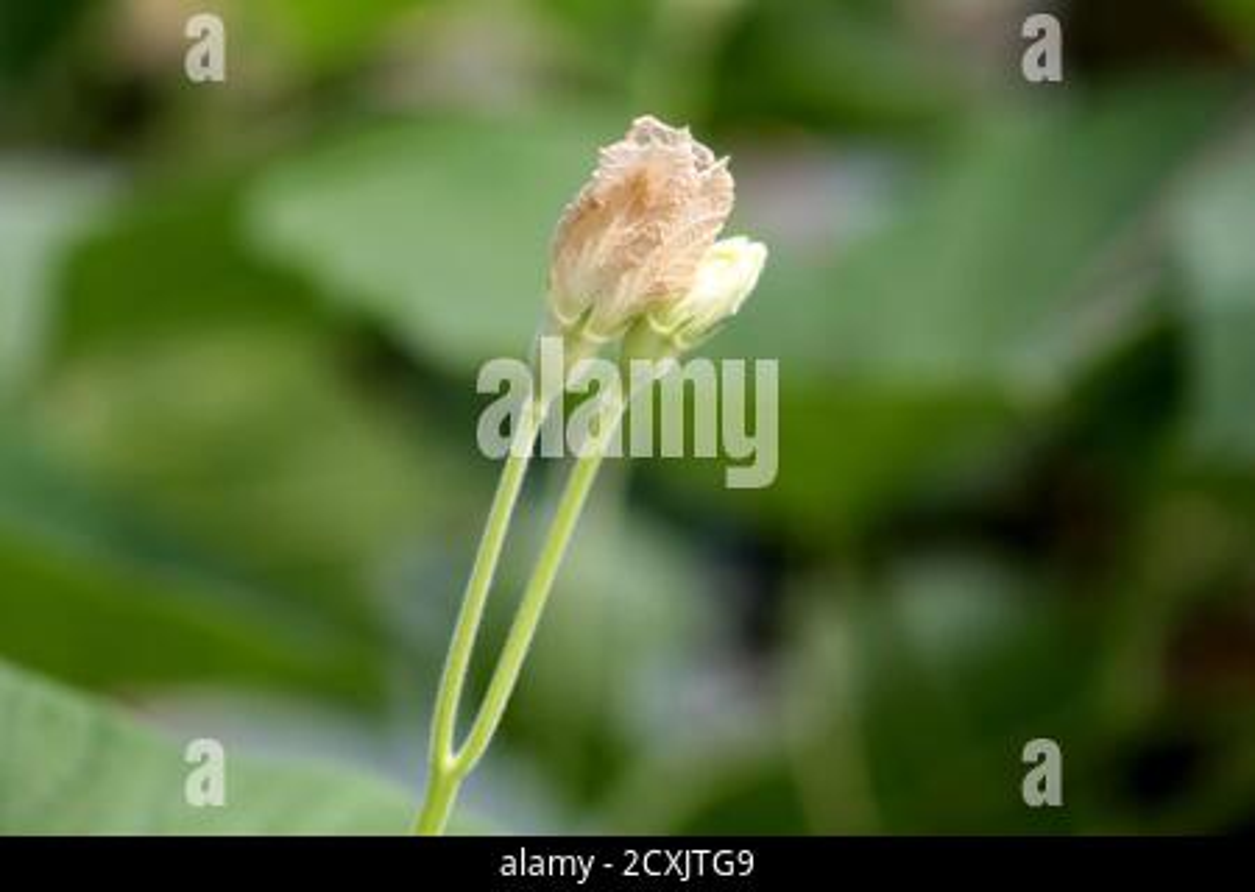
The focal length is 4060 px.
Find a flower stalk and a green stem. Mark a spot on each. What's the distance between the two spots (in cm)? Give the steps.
Flower stalk: pixel (592, 308), depth ≈ 61.1 cm
Green stem: pixel (472, 623), depth ≈ 59.0 cm
Difference across the image ≈ 5.0 cm
Depth difference = 61.1 − 59.0 = 2.1 cm
Straight-line distance = √(difference across the image² + depth difference²) = √(5.0² + 2.1²) = 5.4 cm
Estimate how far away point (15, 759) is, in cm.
67.0
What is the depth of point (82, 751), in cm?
67.8
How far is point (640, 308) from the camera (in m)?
0.61
